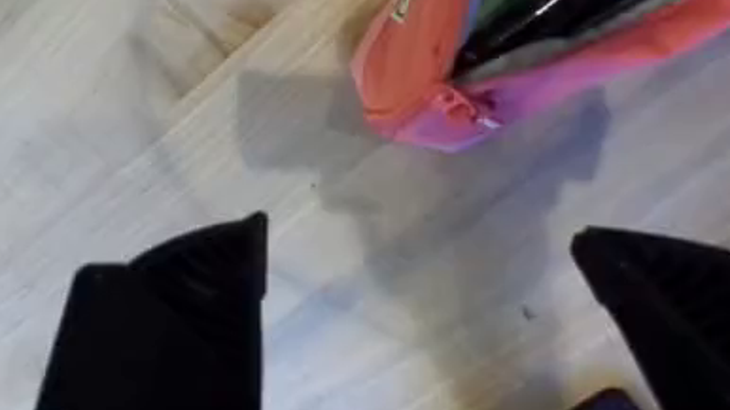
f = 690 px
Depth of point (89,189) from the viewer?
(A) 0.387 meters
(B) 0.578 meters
A

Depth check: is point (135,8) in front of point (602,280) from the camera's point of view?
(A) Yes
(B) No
B

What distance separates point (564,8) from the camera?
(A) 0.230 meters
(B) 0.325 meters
B

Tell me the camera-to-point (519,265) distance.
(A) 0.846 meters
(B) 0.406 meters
B

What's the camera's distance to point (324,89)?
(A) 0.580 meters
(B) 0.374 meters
B

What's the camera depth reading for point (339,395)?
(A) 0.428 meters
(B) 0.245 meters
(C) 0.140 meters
A

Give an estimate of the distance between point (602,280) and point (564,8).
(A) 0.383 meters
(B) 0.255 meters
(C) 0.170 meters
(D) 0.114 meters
C

